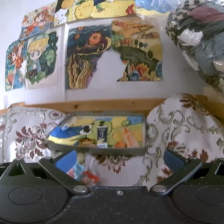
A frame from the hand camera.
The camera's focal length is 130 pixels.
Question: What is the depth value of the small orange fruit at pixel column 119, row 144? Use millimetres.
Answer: 411 millimeters.

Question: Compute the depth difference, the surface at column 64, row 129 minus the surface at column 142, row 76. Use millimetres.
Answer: -120 millimeters.

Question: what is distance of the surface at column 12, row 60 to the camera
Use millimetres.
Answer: 739 millimeters.

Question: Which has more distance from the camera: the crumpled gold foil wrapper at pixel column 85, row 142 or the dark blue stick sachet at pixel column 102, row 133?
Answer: The dark blue stick sachet.

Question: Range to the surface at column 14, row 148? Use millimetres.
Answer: 390 millimeters.

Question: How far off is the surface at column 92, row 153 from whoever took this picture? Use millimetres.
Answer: 414 millimeters.

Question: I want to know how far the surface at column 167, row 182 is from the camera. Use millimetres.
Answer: 57 millimeters.

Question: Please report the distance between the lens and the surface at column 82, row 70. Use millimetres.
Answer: 700 millimeters.

